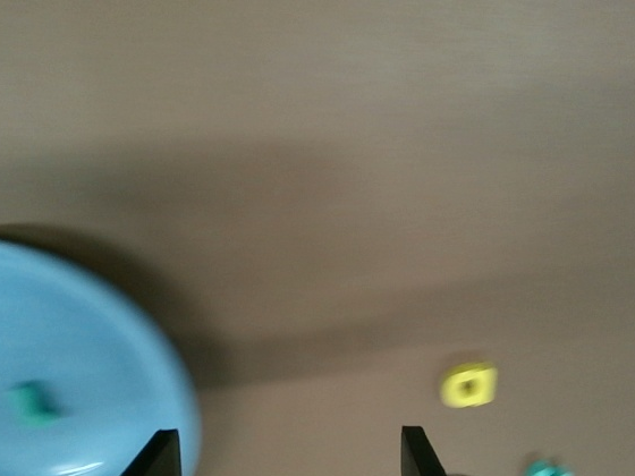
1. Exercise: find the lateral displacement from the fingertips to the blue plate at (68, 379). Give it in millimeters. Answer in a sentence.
The horizontal offset in the image from the tool tip to the blue plate at (68, 379) is 127 millimeters left.
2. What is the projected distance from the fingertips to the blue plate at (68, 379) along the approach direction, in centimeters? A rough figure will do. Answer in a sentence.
In the pointing direction, the distance still to close between the jaws and the blue plate at (68, 379) is 7 centimeters.
